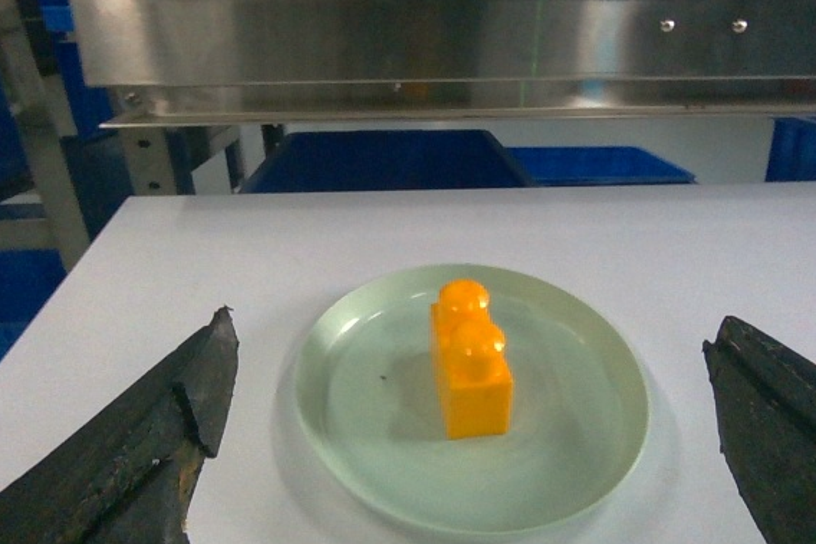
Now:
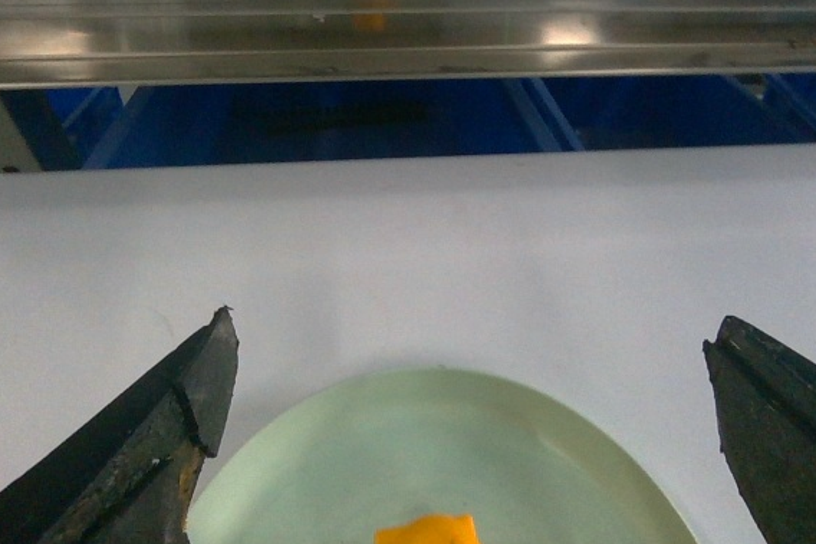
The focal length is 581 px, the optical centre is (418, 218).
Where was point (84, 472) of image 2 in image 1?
on the gripper
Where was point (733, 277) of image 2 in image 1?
[670, 240]
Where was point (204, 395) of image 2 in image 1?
on the gripper
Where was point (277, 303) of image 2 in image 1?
[368, 248]
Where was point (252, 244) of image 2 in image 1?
[349, 222]
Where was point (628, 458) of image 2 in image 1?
[587, 302]
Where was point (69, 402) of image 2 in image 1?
[244, 291]
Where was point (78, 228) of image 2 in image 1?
[238, 216]
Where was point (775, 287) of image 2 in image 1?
[699, 245]
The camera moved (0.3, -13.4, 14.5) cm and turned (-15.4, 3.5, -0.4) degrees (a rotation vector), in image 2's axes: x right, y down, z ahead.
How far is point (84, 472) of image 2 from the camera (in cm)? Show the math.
Same point in image 1: it moves with the camera, so can't triangulate
Estimated depth ≈ 6.7 cm
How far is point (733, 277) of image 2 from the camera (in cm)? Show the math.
Same point in image 1: (670, 240)
Lens distortion: small
Corrected for the turn = (670, 240) rotated by (15.4, -3.5, 0.4) degrees = (635, 84)
Shift in y = 84 − 277 = -193 px
Pixels from centre = 84 − 218 = -134 px
Depth = (focal length × move down − pixels from centre × move ahead) ÷ shift = (581 × (-13.4) − (-134) × 14.5) ÷ (-193) = (-7785.4 − (-1943)) ÷ (-193) = -5842.4 ÷ (-193) = 30.3 cm
